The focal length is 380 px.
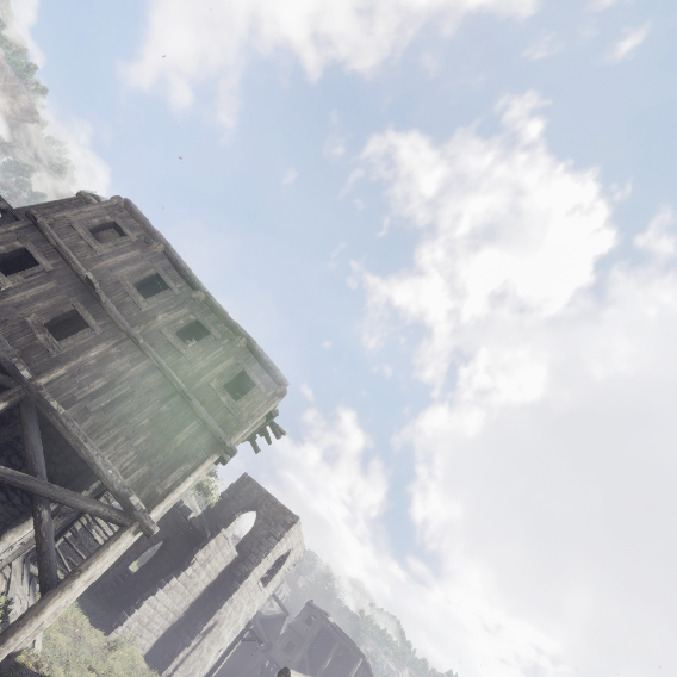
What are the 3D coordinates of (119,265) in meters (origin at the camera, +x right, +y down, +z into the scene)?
(-7.25, -2.39, 12.49)

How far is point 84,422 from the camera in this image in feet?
33.1

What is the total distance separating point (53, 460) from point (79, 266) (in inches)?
234

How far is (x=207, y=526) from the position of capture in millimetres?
26288

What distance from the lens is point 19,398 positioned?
31.7 feet

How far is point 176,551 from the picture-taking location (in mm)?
24656

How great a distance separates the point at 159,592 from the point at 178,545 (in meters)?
5.34

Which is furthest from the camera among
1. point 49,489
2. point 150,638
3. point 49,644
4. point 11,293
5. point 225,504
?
point 225,504

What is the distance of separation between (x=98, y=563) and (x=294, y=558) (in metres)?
24.1

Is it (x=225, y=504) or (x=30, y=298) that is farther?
(x=225, y=504)

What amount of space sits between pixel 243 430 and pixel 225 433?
1.84 ft

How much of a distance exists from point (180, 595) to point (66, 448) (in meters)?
15.0

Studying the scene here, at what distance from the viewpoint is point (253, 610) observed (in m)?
27.2

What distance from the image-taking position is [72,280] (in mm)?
11544

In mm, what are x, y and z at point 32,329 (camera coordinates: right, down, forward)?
(-8504, -227, 10410)

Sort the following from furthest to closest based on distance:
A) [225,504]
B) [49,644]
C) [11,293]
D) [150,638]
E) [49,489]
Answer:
1. [225,504]
2. [150,638]
3. [49,644]
4. [11,293]
5. [49,489]

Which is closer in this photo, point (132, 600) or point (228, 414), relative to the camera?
point (228, 414)

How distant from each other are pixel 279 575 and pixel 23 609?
64.0 feet

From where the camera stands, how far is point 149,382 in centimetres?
1128

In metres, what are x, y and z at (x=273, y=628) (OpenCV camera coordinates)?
(-6.99, 30.68, 39.27)

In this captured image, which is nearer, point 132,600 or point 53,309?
point 53,309

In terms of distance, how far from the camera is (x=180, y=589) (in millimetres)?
21029

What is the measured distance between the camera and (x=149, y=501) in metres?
10.1
